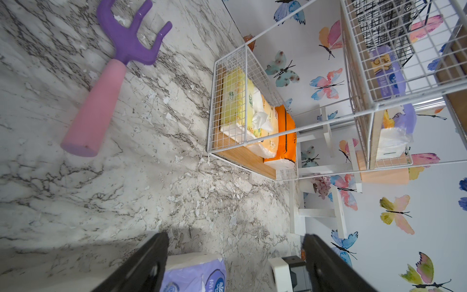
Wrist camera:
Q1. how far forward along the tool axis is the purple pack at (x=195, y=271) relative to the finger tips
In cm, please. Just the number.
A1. 3.8

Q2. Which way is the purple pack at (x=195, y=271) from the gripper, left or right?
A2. left

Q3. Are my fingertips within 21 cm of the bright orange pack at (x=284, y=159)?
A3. no

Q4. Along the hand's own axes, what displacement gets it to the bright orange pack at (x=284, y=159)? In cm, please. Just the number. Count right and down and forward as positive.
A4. [12.9, 13.0, 30.9]

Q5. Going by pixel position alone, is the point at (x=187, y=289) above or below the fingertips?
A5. below

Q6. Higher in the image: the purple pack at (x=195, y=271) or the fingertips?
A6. the fingertips

